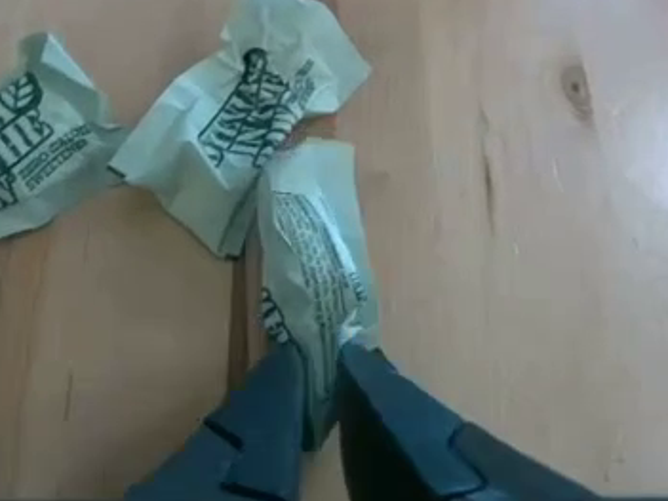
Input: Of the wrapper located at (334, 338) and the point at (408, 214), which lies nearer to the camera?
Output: The wrapper located at (334, 338), it seems.
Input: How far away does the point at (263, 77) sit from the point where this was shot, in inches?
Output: 4.8 in from the camera.
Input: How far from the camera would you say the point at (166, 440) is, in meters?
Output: Roughly 0.100 m.
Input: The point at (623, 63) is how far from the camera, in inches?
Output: Maybe 6.7 in.
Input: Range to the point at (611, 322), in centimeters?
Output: The point at (611, 322) sits about 13.6 cm away.
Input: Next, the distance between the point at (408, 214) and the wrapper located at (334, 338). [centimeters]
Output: My estimate is 3.7 cm.
